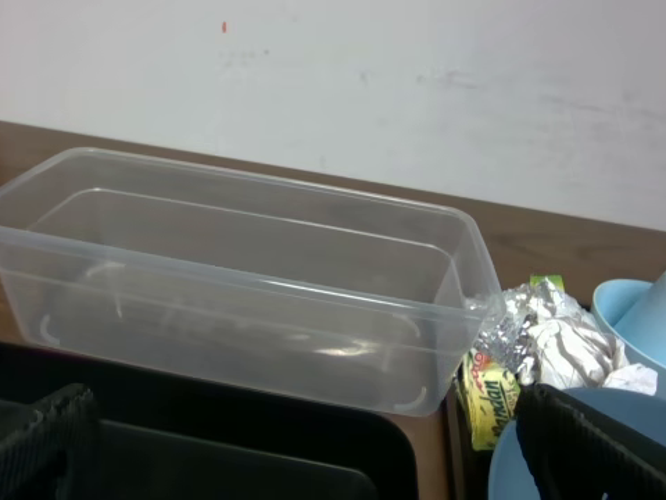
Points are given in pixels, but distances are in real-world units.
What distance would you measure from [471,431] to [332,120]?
41.3cm

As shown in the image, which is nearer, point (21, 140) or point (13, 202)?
point (13, 202)

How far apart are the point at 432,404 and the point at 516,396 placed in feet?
0.223

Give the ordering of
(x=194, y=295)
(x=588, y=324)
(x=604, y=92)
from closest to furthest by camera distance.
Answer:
1. (x=194, y=295)
2. (x=588, y=324)
3. (x=604, y=92)

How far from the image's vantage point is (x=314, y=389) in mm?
295

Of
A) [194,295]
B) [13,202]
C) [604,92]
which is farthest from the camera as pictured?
[604,92]

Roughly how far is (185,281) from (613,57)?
1.743 feet

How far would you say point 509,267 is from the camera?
48.2 centimetres

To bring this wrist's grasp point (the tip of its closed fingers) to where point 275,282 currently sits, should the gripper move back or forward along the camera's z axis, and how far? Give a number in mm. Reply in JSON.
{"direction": "forward", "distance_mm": 148}

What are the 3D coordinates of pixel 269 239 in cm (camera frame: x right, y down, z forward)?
(-5.2, -0.8, 36.5)

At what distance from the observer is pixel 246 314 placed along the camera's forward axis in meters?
0.262

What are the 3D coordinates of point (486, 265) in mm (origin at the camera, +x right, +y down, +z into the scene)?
(96, 10, 289)

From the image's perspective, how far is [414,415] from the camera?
30.0 centimetres

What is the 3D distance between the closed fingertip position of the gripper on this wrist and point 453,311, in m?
0.166

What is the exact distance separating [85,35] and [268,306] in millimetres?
506

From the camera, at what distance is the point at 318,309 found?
25.2 cm

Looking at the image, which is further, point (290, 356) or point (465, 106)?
point (465, 106)

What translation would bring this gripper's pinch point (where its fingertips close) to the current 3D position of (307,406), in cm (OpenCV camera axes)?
(-0.8, 5.1, 15.0)

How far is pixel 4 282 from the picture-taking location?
26.5 centimetres

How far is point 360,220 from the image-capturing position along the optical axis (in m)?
0.354

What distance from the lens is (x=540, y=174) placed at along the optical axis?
0.591 meters

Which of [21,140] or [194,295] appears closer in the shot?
[194,295]

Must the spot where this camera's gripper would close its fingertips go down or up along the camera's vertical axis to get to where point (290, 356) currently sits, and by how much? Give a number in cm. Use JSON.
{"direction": "down", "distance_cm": 3.2}

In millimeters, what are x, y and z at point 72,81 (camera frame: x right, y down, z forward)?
(-349, -226, 582)

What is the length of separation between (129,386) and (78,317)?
0.067m

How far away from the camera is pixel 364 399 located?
29.5cm

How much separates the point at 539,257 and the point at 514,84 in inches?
8.11
